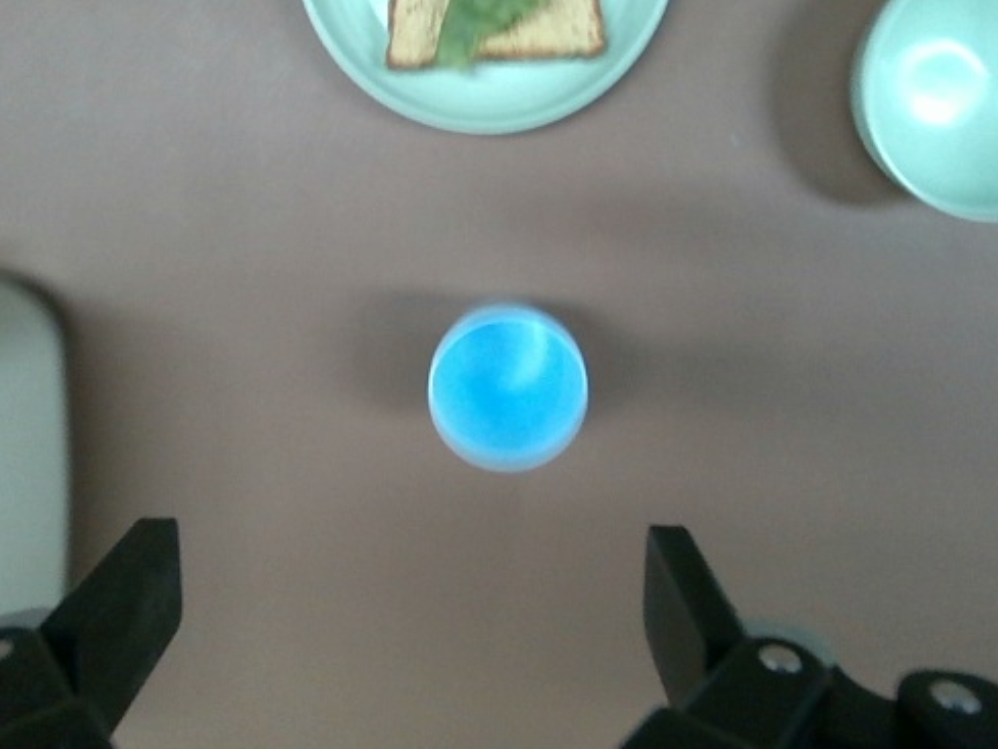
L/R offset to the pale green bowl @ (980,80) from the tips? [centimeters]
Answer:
right 29.2 centimeters
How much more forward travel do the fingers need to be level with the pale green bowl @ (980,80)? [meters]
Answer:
0.278 meters
